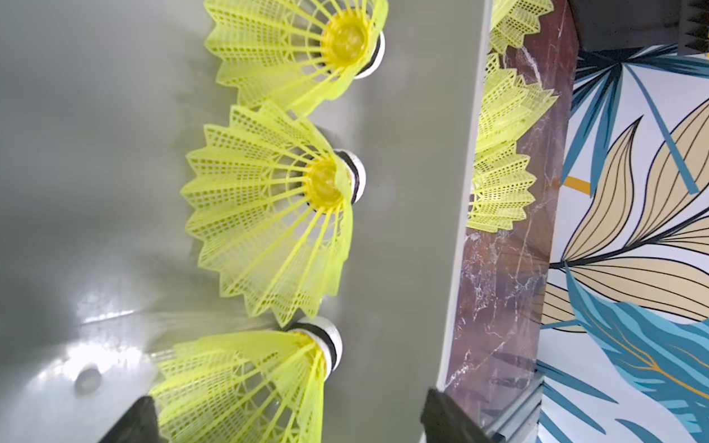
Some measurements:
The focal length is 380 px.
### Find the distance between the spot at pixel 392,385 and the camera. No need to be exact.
17 cm

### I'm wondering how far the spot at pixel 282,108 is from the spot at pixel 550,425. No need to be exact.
73 cm

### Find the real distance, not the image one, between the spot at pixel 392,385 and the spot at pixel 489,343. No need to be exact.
30 cm

